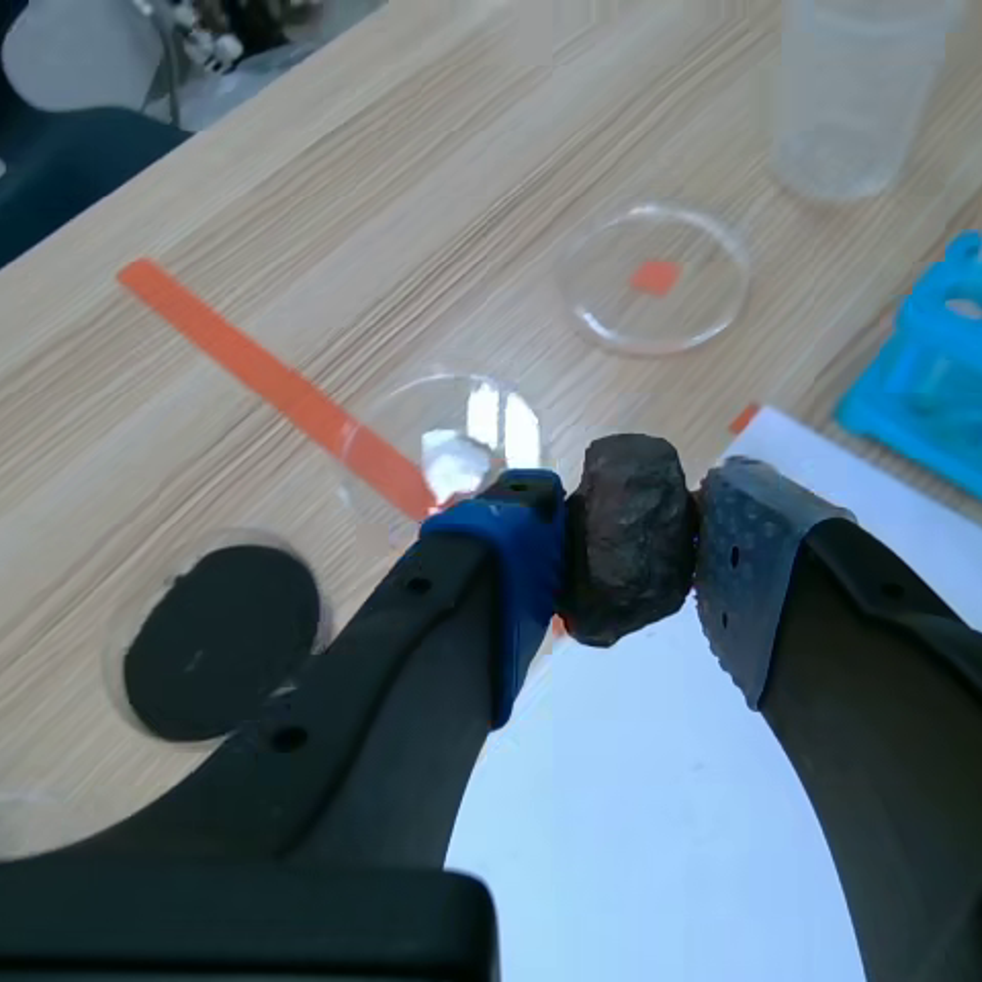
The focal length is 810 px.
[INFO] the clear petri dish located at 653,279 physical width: 3.7in
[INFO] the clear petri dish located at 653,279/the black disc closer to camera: the black disc
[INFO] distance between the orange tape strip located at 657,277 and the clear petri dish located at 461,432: 5.1in
